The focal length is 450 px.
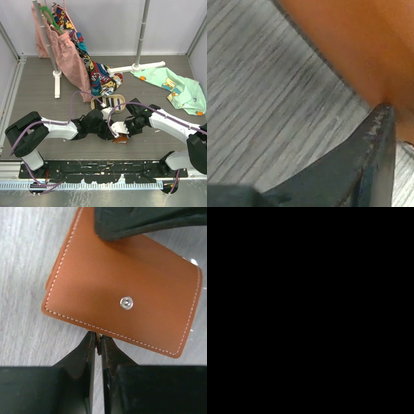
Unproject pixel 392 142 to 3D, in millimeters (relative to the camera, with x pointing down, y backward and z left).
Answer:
(12, -130, -24)

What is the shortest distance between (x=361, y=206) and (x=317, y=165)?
0.023m

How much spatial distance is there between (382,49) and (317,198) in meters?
0.067

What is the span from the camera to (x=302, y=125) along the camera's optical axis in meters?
0.154

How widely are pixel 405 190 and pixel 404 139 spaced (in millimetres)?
31

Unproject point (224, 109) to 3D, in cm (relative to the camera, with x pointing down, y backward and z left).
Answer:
(0.1, -14.5, 2.5)

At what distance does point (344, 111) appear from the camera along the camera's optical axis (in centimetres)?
15.8

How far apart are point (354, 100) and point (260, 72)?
34mm

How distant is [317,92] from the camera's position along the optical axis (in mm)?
154

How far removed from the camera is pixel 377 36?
130 millimetres

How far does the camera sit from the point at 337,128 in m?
0.158

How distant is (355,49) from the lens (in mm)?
133

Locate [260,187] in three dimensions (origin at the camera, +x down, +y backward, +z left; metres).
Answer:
(0.027, -0.153, 0.015)

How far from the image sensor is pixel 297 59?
14.9cm

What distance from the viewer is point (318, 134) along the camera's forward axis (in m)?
0.156

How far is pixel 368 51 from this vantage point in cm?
13.3

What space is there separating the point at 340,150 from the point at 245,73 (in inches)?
2.09
